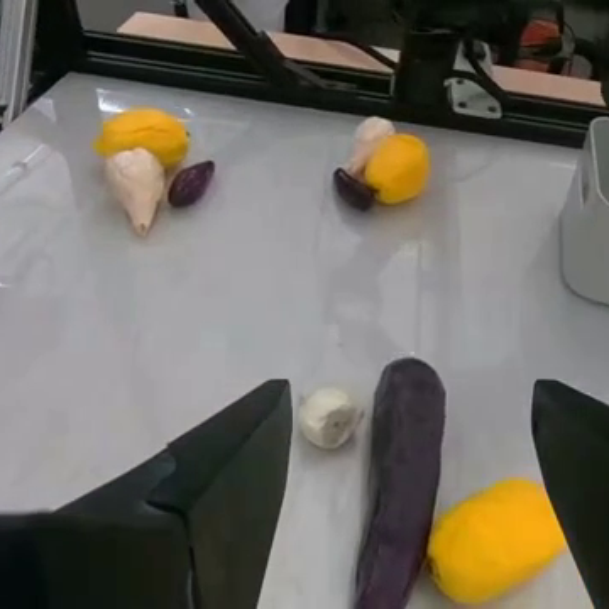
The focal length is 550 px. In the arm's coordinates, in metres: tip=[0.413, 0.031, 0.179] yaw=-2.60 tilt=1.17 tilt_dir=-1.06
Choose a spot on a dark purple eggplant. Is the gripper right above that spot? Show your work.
Dark purple eggplant: pixel (398, 464)
Spot straight below the gripper: below the picture
Error right in the picture ≈ 0.018 m
Error up in the picture ≈ 0.070 m
Picture right, in the arm's axes = (cos(yaw), sin(yaw)) = (cos(-2.60), sin(-2.60)) = (-0.857, -0.516)
Picture up, in the arm's axes = (-sin(yaw), cos(yaw)) = (0.516, -0.857)
Move = error right × picture right + error up × picture up = 0.018 × (-0.857, -0.516) + 0.070 × (0.516, -0.857) = (0.021, -0.069) m
Target = tip + move = (0.413, 0.031) + (0.021, -0.069) = (0.434, -0.038) m
Distance to move = √(0.021² + (-0.069)²) = 0.072 m
Lined up (within 0.02 m)? 0.072 ≥ 0.02, so no
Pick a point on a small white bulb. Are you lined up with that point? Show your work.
Small white bulb: pixel (327, 415)
Spot straight below the gripper: below the picture
Error right in the picture ≈ -0.016 m
Error up in the picture ≈ 0.101 m
Picture right, in the arm's axes = (cos(yaw), sin(yaw)) = (cos(-2.60), sin(-2.60)) = (-0.857, -0.516)
Picture up, in the arm's axes = (-sin(yaw), cos(yaw)) = (0.516, -0.857)
Move = error right × picture right + error up × picture up = -0.016 × (-0.857, -0.516) + 0.101 × (0.516, -0.857) = (0.066, -0.078) m
Target = tip + move = (0.413, 0.031) + (0.066, -0.078) = (0.479, -0.047) m
Distance to move = √(0.066² + (-0.078)²) = 0.102 m
Lined up (within 0.02 m)? 0.102 ≥ 0.02, so no
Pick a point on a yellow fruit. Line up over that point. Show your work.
Yellow fruit: pixel (496, 538)
Spot straight below the gripper: below the picture
Error right in the picture ≈ 0.057 m
Error up in the picture ≈ 0.035 m
Picture right, in the arm's axes = (cos(yaw), sin(yaw)) = (cos(-2.60), sin(-2.60)) = (-0.857, -0.516)
Picture up, in the arm's axes = (-sin(yaw), cos(yaw)) = (0.516, -0.857)
Move = error right × picture right + error up × picture up = 0.057 × (-0.857, -0.516) + 0.035 × (0.516, -0.857) = (-0.031, -0.059) m
Target = tip + move = (0.413, 0.031) + (-0.031, -0.059) = (0.382, -0.028) m
Distance to move = √((-0.031)² + (-0.059)²) = 0.067 m
Lined up before moving (within 0.02 m)? 0.067 ≥ 0.02, so no
